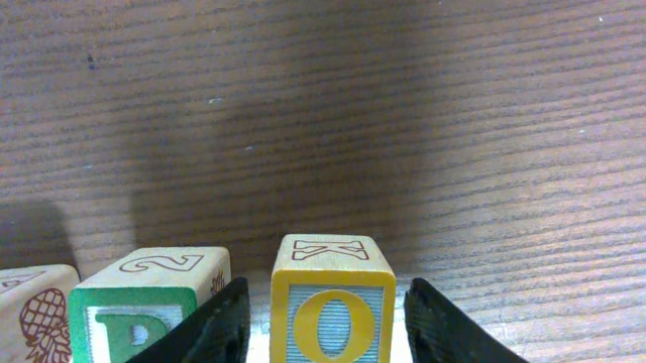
finger-to-green-lettered cube at <142, 318> gap: 0.046 m
finger-to-pineapple-picture cube at <35, 315> gap: 0.077 m
